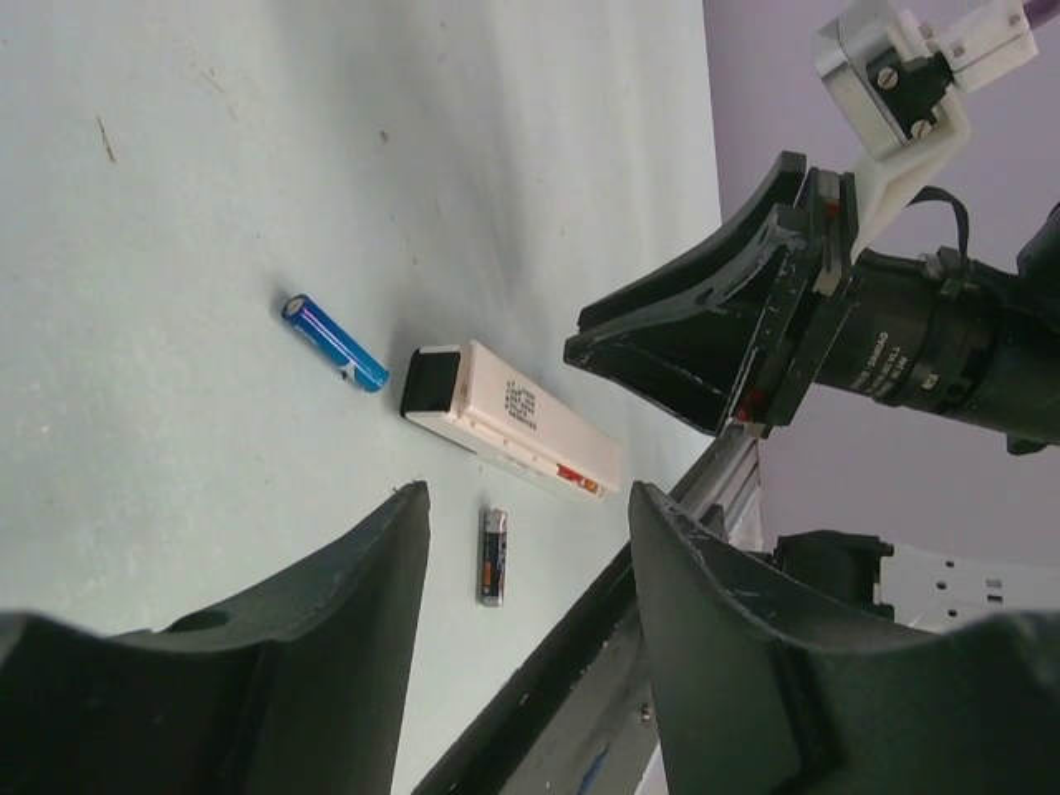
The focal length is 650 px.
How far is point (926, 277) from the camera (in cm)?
24.3
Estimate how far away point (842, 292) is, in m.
0.222
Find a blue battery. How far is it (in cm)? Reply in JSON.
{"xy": [303, 313], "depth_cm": 20.4}
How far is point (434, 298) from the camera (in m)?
0.273
